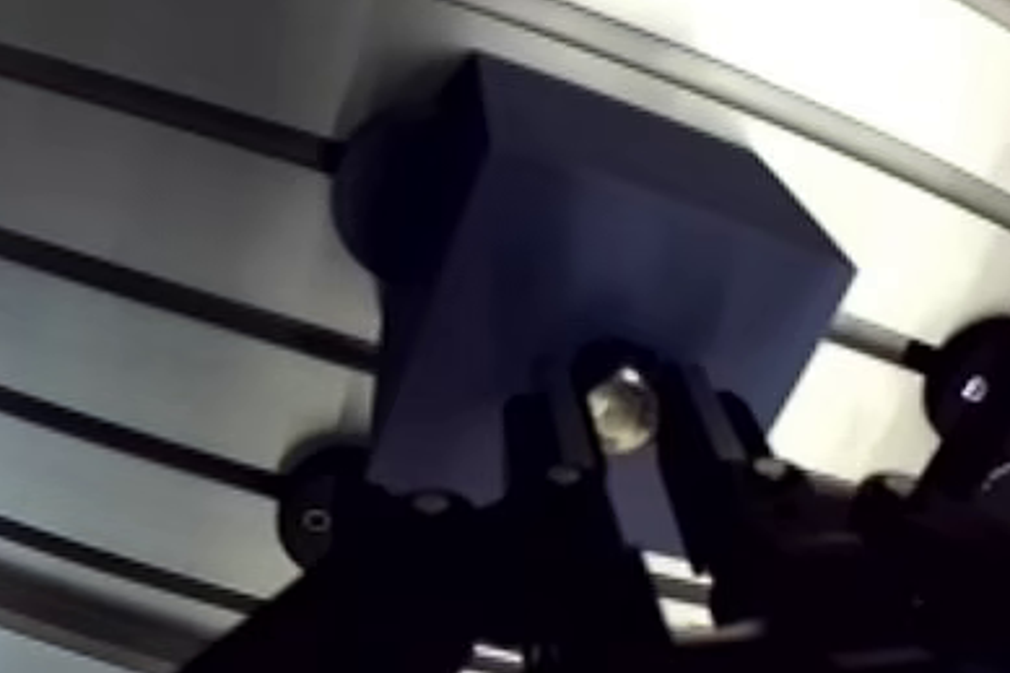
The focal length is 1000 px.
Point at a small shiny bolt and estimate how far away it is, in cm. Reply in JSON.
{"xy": [624, 385], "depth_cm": 17.5}
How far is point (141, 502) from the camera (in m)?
0.287
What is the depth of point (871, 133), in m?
0.244
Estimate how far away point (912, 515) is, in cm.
12.4
